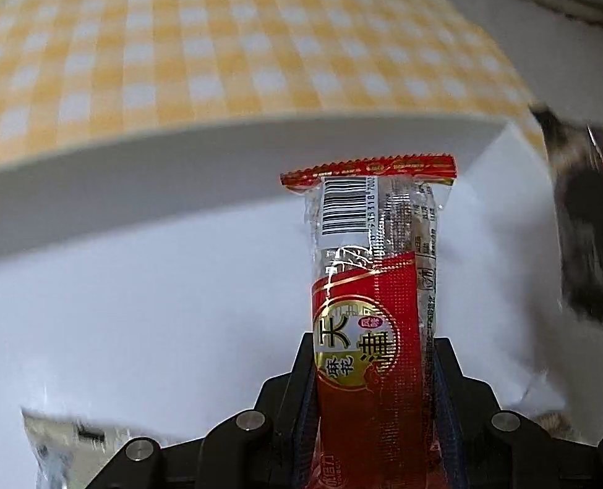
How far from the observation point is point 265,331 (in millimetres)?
155

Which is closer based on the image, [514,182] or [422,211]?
[422,211]

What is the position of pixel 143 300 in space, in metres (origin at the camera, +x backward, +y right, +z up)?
(-0.147, -0.064, -0.022)

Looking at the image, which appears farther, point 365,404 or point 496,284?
point 496,284

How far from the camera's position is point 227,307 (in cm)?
15.6

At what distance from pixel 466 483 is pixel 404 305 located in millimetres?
49

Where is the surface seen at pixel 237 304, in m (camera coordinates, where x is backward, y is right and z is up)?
(-0.157, -0.026, -0.024)

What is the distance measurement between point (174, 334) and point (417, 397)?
0.094 meters

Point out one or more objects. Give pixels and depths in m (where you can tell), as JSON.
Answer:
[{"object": "white tray", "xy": [188, 165]}, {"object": "tall red snack packet", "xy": [375, 339], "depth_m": 0.098}]

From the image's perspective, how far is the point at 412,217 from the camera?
10.5 cm

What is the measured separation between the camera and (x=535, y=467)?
0.180 ft

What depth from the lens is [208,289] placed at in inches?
6.18

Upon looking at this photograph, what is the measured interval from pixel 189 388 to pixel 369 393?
2.94 inches

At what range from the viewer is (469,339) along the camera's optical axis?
0.176m

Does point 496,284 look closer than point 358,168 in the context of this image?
No

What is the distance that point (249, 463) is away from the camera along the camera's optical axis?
69 mm

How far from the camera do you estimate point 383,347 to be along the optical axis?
97 millimetres
